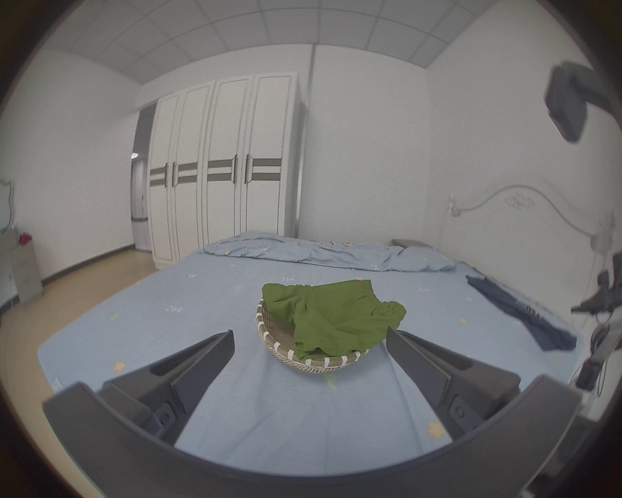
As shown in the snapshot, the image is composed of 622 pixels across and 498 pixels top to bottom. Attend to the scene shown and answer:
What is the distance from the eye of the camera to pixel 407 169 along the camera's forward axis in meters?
1.711

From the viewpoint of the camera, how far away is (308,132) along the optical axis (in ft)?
5.387

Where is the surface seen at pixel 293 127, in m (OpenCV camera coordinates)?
(-0.157, -1.103, 1.318)

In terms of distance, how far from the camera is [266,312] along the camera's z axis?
36.2cm

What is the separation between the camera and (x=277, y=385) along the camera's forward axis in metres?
0.251

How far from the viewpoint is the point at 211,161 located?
1268 millimetres

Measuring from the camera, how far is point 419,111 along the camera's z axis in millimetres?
1488

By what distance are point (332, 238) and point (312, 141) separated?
1127 mm

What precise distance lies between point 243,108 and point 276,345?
68.23 inches

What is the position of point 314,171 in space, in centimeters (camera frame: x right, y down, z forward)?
(3.8, -86.5, 175.9)

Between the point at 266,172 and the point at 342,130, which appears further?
the point at 342,130

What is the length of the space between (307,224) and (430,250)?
50.30 inches

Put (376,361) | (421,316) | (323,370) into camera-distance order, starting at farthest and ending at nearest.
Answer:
1. (421,316)
2. (376,361)
3. (323,370)

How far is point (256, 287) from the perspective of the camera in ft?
2.009

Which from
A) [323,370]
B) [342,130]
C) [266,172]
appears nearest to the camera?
[323,370]

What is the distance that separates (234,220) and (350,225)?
1237 millimetres

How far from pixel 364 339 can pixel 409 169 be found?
2.109 metres

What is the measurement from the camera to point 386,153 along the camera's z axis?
167.5 cm

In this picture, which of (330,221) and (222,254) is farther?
(330,221)

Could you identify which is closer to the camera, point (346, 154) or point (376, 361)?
point (376, 361)

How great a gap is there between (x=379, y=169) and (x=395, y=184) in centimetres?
26.0

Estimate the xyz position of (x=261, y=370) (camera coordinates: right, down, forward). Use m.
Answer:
(-0.096, 0.236, 0.278)

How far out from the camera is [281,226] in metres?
1.410
